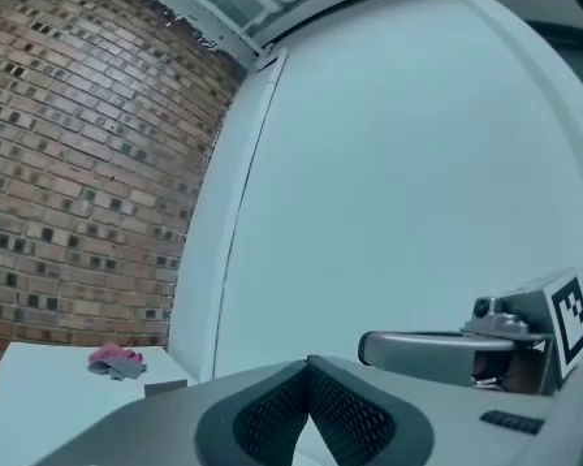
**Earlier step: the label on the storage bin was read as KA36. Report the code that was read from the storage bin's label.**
KA36

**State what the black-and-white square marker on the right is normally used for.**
Visual tracking or position detection

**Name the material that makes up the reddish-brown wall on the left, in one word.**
Brick

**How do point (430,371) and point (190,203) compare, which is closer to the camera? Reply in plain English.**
Point (430,371) is nearer.

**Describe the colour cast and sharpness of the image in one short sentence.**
The image has a cool bluish tint and looks somewhat soft.

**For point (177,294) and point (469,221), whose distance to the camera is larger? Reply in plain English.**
That's point (177,294).

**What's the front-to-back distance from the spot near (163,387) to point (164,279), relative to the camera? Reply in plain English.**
Around 0.551m deeper.

